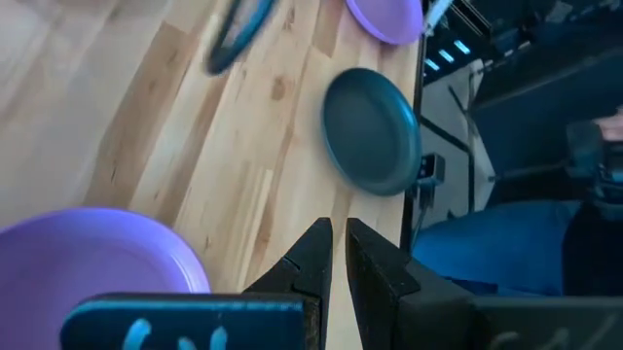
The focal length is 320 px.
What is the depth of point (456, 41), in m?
0.771
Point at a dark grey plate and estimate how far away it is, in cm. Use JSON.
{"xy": [371, 131], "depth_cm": 49.3}
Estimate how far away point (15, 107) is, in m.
0.265
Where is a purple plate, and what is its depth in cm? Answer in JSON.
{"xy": [92, 258], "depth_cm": 27.0}
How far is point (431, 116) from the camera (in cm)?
215.6
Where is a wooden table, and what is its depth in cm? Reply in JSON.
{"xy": [146, 116], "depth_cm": 32.1}
